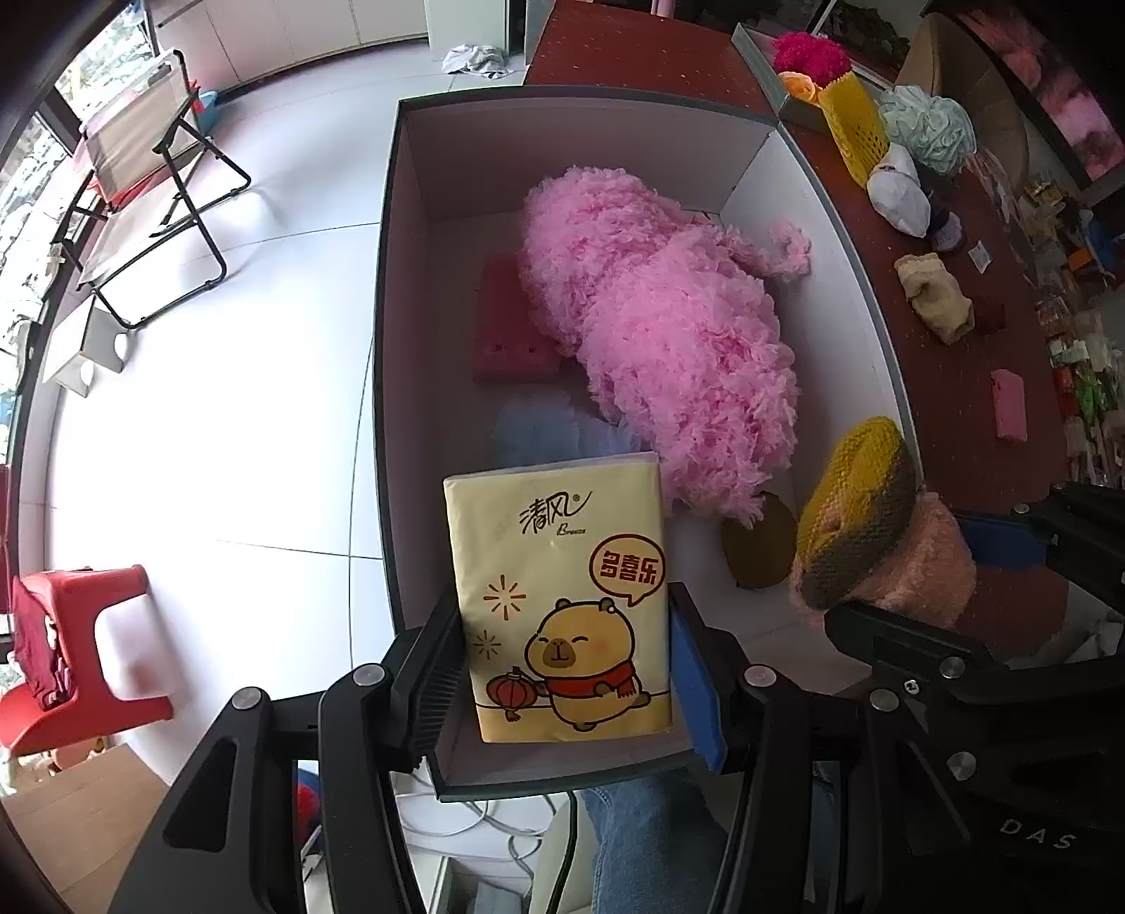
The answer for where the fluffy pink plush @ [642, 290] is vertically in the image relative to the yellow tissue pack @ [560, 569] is up.
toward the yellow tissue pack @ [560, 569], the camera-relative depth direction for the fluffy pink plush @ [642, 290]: closer
